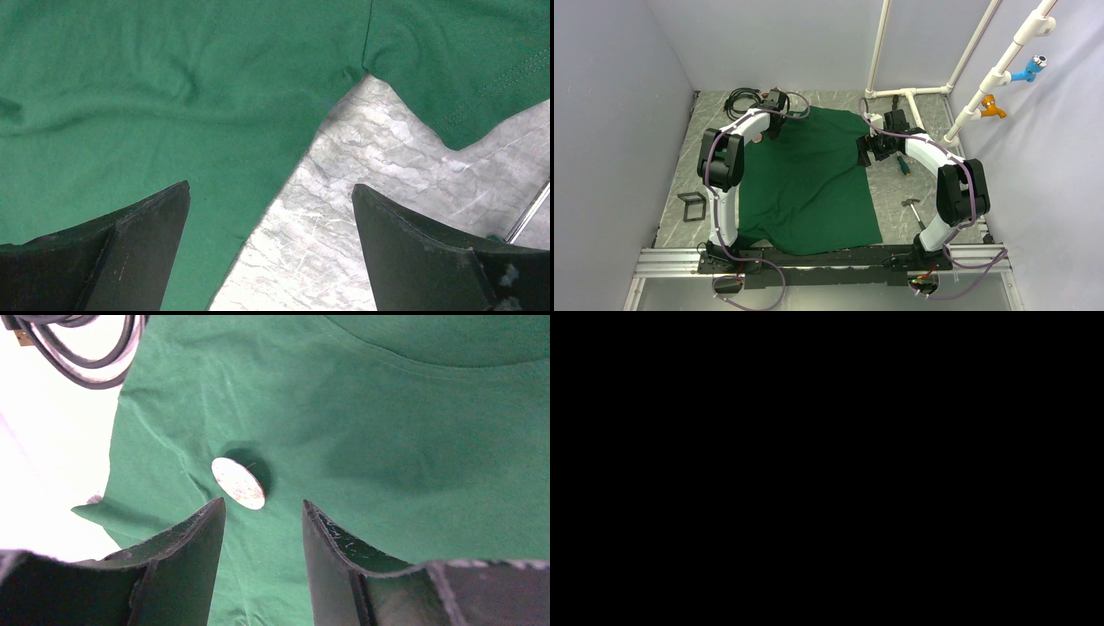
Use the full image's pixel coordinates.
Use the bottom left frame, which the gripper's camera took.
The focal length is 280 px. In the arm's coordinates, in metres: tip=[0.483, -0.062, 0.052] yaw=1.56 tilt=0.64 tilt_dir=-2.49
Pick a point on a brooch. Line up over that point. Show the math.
Brooch: pixel (238, 483)
Spot straight below the gripper: (286, 481)
Error right in the image: about -0.030 m
Error up in the image: about -0.004 m
Image right, in the arm's axes = (cos(yaw), sin(yaw)) = (cos(1.56), sin(1.56)) = (0.011, 1.000)
Image up, in the arm's axes = (-sin(yaw), cos(yaw)) = (-1.000, 0.011)
Move = error right * image right + error up * image up = -0.030 * (0.011, 1.000) + (-0.004) * (-1.000, 0.011) = (0.004, -0.030) m
New position = tip + move = (0.483, -0.062) + (0.004, -0.030) = (0.487, -0.092) m
Length of the move = sqrt(0.004^2 + (-0.030)^2) = 0.030 m
Lined up before the move (within 0.02 m)? 0.030 >= 0.02, so no
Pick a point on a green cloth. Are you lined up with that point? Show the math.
Green cloth: pixel (389, 444)
Spot straight below the gripper: (286, 481)
Error right in the image: about 0.057 m
Error up in the image: about 0.033 m
Image right, in the arm's axes = (cos(yaw), sin(yaw)) = (cos(1.56), sin(1.56)) = (0.011, 1.000)
Image up, in the arm's axes = (-sin(yaw), cos(yaw)) = (-1.000, 0.011)
Move = error right * image right + error up * image up = 0.057 * (0.011, 1.000) + 0.033 * (-1.000, 0.011) = (-0.032, 0.057) m
New position = tip + move = (0.483, -0.062) + (-0.032, 0.057) = (0.451, -0.005) m
Length of the move = sqrt((-0.032)^2 + 0.057^2) = 0.065 m
Lined up (within 0.02 m)? 0.065 >= 0.02, so no
